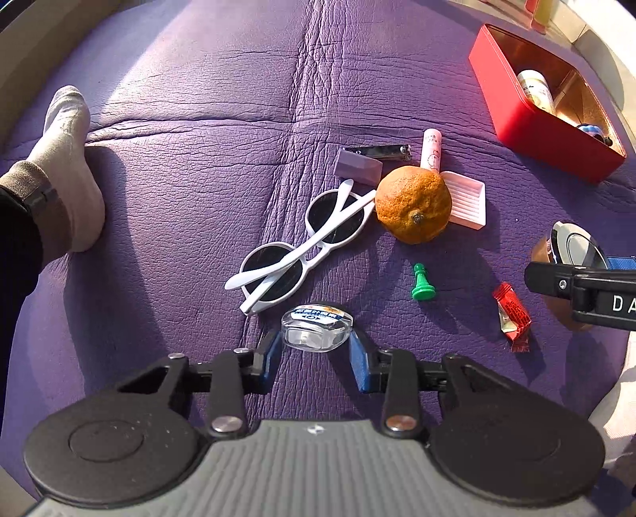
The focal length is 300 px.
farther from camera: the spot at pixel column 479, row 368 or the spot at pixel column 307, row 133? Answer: The spot at pixel column 307, row 133
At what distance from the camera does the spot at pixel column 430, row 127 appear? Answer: 250 mm
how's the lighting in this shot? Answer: it's bright, with strong light casting clear, dark shadows.
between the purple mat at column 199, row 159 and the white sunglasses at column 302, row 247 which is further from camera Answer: The purple mat
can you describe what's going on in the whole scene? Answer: a black gripper with blue tips is reaching over a wrinkled purple surface, with a small clear container between its fingers. around it are white sunglasses, an orange fruit, a green game pawn, a red wrapper and an open red box with things inside. a foot in a pale sock is on the left, and part of another black device shows on the right.
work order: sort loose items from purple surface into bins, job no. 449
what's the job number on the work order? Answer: the job number is 449.
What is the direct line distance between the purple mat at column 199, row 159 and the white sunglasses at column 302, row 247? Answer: 139 mm
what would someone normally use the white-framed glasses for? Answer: they're sunglasses, used to shield your eyes from bright light.
